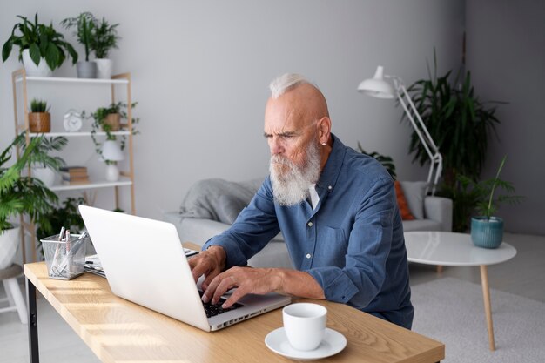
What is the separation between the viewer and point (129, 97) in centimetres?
402

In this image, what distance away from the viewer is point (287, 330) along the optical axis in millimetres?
1061

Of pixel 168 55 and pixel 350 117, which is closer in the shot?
pixel 168 55

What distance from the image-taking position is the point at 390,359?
1.04 meters

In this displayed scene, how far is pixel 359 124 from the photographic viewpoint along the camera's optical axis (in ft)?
19.0

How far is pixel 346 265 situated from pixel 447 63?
556 cm

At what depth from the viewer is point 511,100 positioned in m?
5.97

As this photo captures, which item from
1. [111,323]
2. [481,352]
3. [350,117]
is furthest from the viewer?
[350,117]

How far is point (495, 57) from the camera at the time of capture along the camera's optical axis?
6.10 meters

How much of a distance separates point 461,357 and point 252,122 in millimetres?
2819

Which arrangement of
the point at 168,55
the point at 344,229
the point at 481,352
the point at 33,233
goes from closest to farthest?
the point at 344,229
the point at 481,352
the point at 33,233
the point at 168,55

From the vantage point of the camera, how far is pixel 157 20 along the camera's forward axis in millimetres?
4438

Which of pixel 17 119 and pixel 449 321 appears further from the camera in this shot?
pixel 17 119

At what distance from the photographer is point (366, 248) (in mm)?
1428

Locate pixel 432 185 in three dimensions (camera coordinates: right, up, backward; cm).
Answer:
(162, -4, -585)

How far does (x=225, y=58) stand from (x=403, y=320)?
11.6ft

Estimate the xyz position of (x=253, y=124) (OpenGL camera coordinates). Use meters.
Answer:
(-0.16, 0.50, -5.05)

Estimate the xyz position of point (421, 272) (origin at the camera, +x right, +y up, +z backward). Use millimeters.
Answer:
(1144, -694, -4414)

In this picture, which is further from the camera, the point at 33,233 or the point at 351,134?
the point at 351,134

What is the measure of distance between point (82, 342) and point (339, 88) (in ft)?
11.6

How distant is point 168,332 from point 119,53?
3.47 m

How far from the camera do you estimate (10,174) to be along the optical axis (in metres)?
3.06

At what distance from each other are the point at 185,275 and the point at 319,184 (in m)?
0.64
